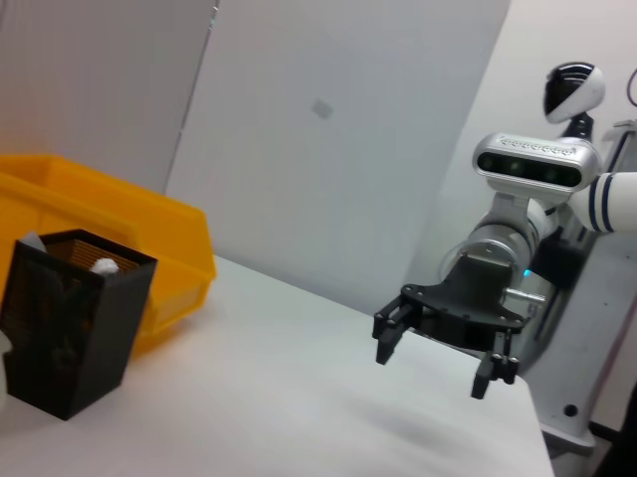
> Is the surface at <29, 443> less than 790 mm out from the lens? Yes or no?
yes
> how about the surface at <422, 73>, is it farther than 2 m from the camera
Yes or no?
no
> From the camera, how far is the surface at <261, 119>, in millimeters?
917
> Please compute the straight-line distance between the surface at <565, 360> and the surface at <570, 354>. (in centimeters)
2.6
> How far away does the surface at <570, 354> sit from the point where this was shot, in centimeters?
201.6
